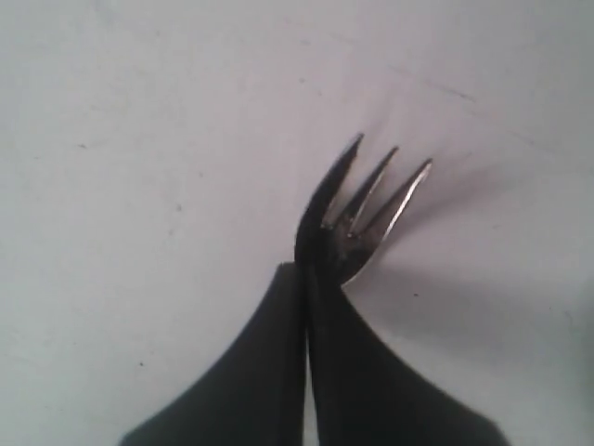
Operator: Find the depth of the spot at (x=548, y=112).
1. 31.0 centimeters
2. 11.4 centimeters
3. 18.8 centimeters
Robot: 2.
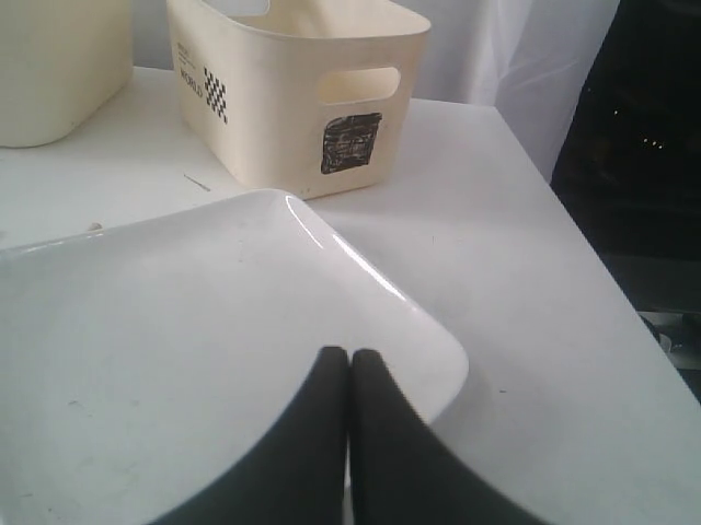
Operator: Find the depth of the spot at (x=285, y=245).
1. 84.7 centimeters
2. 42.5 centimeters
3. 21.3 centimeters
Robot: 2.
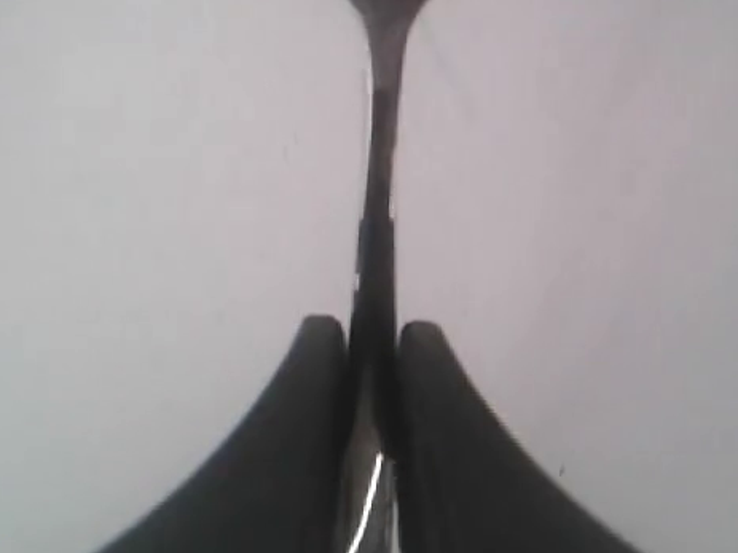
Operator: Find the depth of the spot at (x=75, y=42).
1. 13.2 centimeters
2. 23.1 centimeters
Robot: 2.
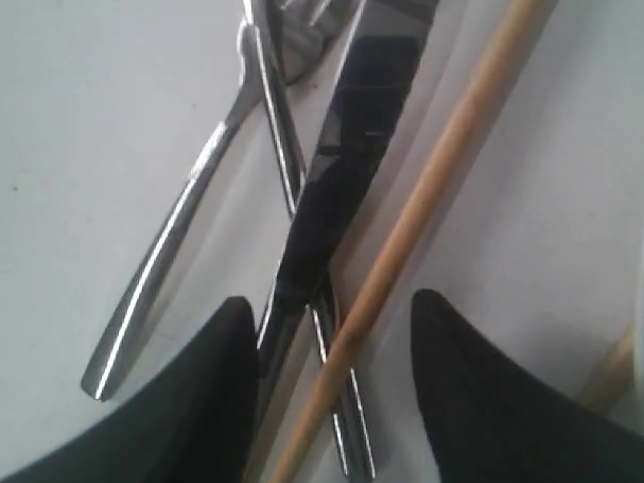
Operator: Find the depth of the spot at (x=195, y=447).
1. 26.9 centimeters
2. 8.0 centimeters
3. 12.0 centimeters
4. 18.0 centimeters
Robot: 2.
